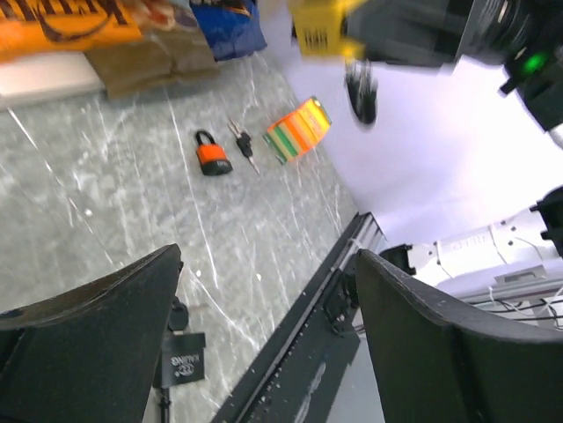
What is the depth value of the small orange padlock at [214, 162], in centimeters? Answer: 48.3
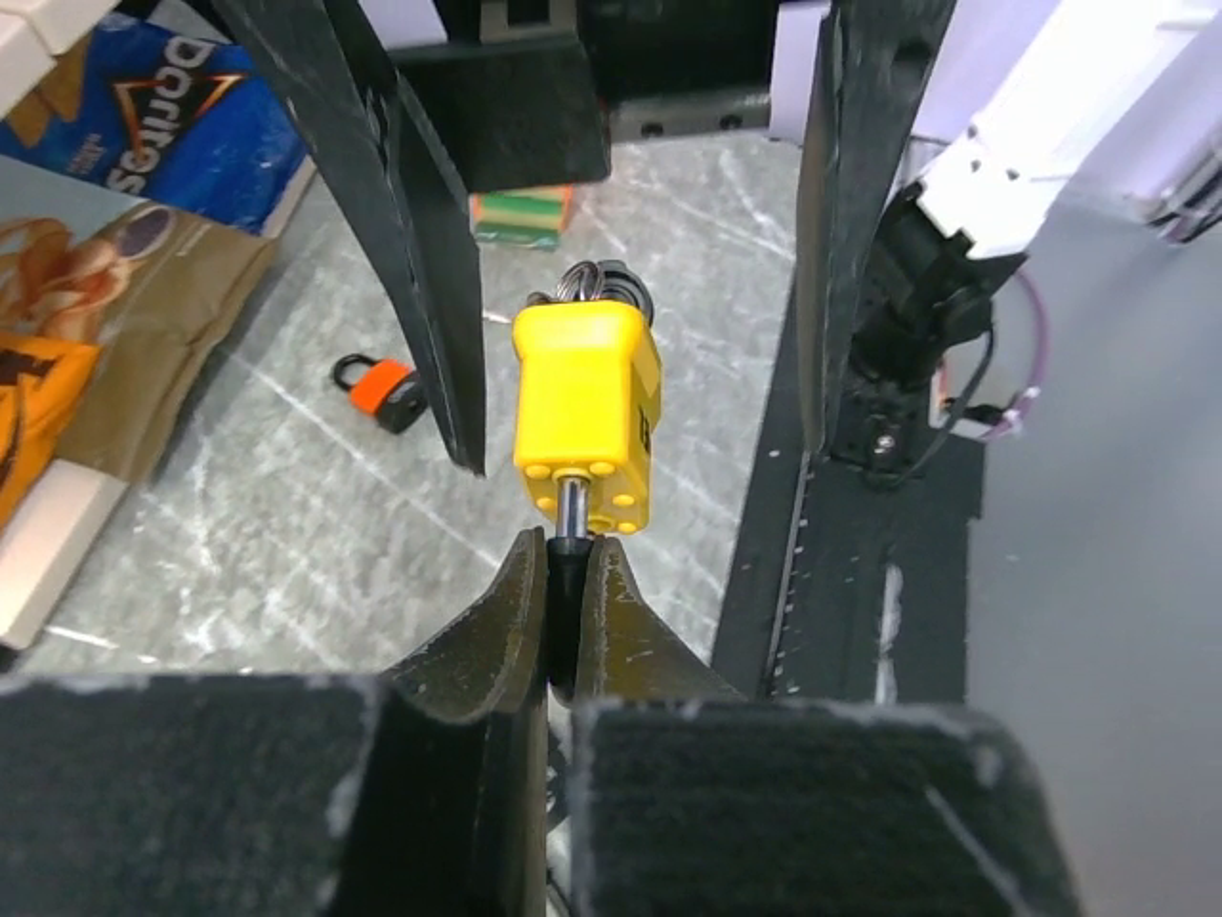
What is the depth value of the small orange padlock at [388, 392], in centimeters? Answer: 49.8
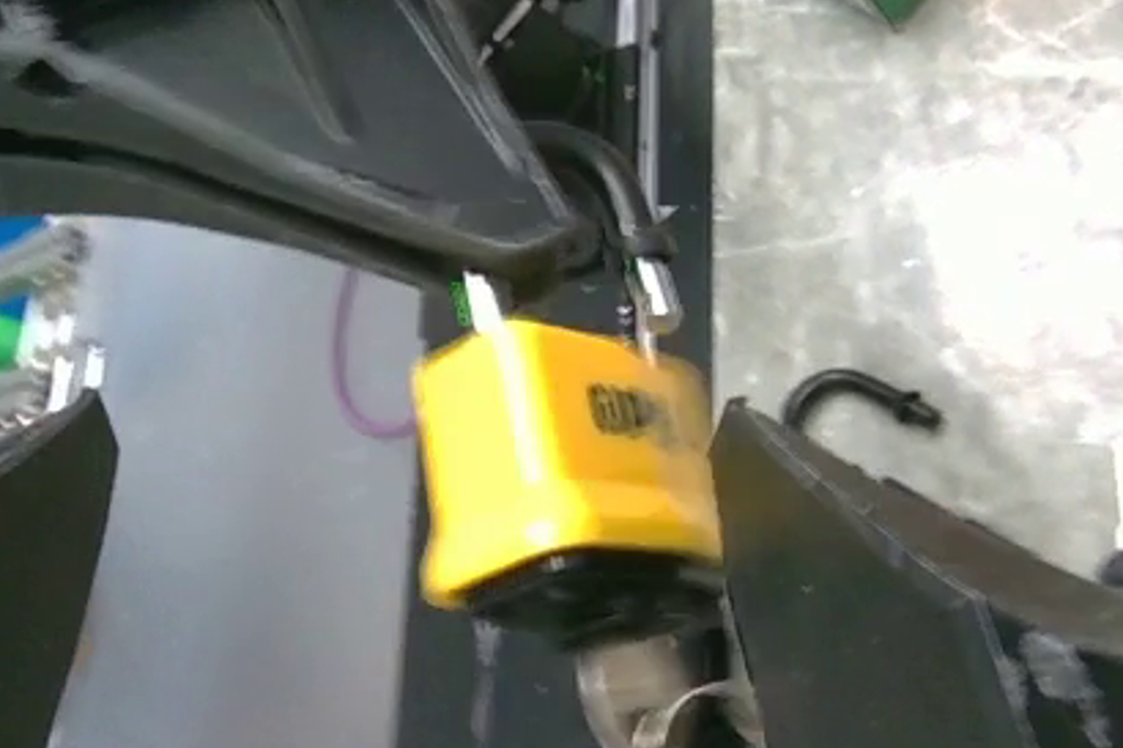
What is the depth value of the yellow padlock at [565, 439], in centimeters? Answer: 14.2
